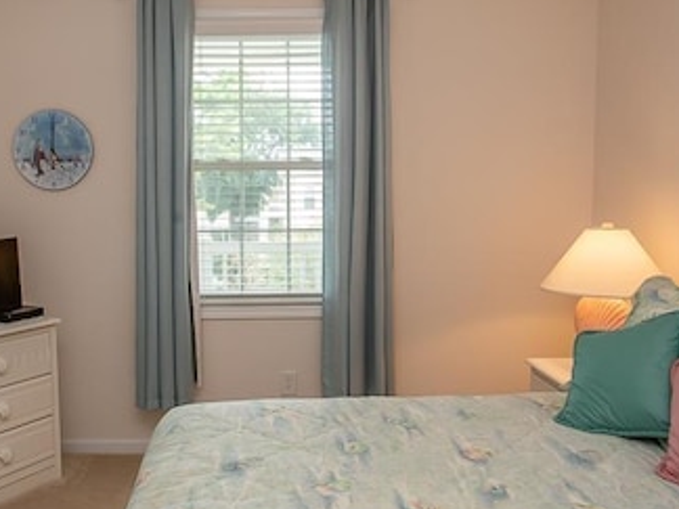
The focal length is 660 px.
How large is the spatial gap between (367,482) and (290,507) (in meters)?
0.24

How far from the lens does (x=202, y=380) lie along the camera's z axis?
3.46 meters

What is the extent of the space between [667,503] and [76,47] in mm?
3118

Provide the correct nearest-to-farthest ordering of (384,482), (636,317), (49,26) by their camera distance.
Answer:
(384,482)
(636,317)
(49,26)

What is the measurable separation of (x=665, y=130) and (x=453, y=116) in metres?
0.98

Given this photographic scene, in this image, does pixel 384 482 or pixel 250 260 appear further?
pixel 250 260

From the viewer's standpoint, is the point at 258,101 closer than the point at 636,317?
No

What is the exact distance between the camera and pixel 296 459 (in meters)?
1.79

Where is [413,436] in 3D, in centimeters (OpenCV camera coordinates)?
(21, 54, 200)

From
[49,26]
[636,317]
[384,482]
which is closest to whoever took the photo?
[384,482]

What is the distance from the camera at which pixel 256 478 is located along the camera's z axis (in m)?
1.66

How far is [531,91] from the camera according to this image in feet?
11.7

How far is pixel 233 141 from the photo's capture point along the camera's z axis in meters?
3.43

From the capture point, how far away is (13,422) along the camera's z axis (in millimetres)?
2845

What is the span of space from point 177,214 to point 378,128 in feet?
3.64

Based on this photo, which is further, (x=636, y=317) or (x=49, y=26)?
(x=49, y=26)

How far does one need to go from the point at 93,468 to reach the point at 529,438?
88.3 inches

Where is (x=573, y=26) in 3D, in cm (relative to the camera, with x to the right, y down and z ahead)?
(120, -119, 355)

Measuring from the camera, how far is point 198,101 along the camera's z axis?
338 centimetres

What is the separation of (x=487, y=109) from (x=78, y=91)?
213 cm

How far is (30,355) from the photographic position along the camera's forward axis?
2907 millimetres

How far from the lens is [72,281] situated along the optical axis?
333cm

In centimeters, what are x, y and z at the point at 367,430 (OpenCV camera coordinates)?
(8, 54, 203)
